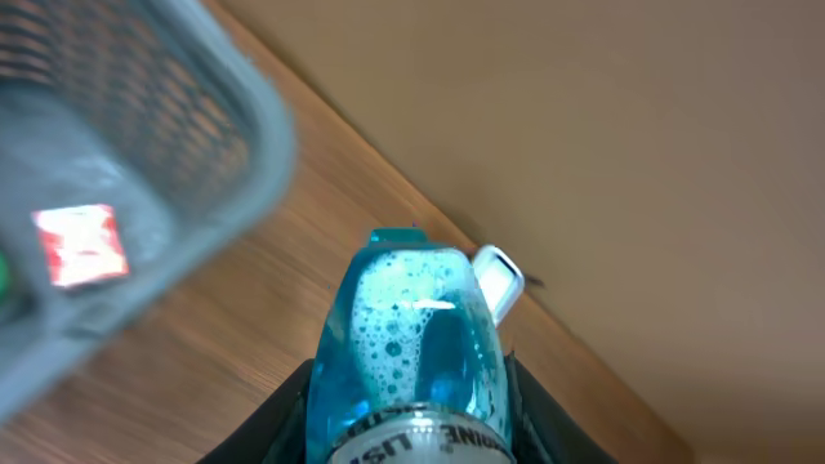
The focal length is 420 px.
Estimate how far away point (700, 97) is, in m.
0.418
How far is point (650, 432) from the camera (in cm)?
89.2
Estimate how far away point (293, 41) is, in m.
0.603
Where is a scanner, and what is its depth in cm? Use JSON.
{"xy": [498, 280], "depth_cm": 64.6}
